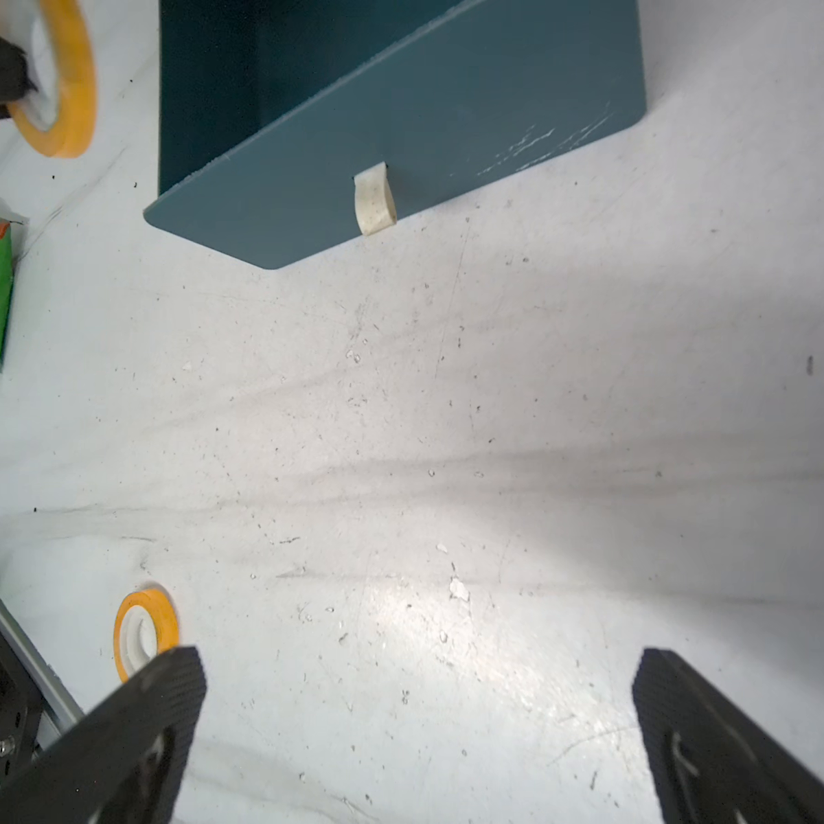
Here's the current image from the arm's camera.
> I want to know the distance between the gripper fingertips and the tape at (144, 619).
From the fingertips, the distance to the tape at (144, 619) comes to 0.254 metres.
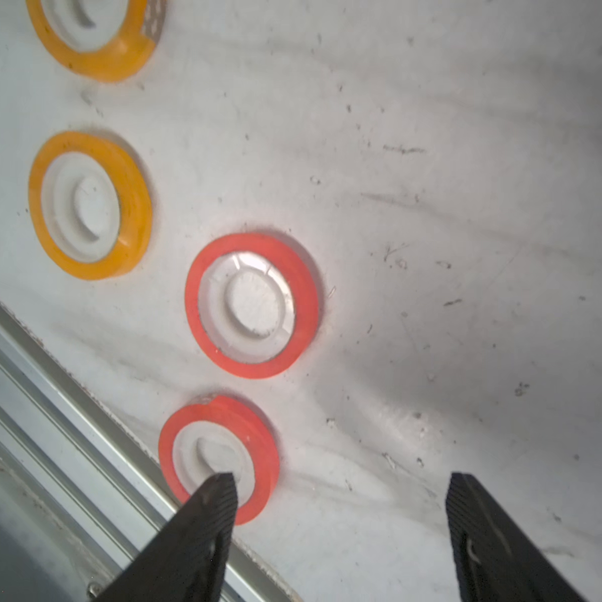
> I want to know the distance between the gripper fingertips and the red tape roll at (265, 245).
From the fingertips, the distance to the red tape roll at (265, 245) comes to 0.079 metres.
